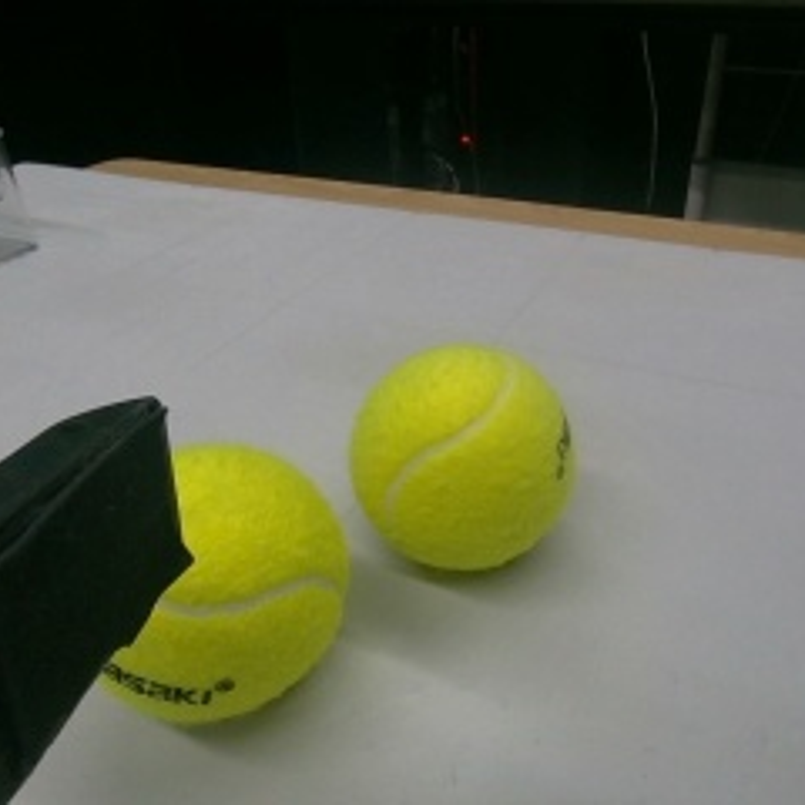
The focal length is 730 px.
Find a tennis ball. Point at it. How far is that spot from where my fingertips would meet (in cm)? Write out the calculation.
Where the fingertips would meet: at (529, 444), depth ≈ 11.2 cm
Tennis ball: at (233, 642), depth ≈ 15.3 cm
Forward = object depth − fingertip depth = 15.3 − 11.2 = 4.1 cm
Right of the fingertips ≈ -5.9 cm
Down from the fingertips ≈ 4.4 cm
Distance = √(forward² + right² + down²) = √(4.1² + (-5.9)² + 4.4²) = 8.4 cm
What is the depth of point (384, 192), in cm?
57.4
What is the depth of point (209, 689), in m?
0.156
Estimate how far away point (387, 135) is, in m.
1.410
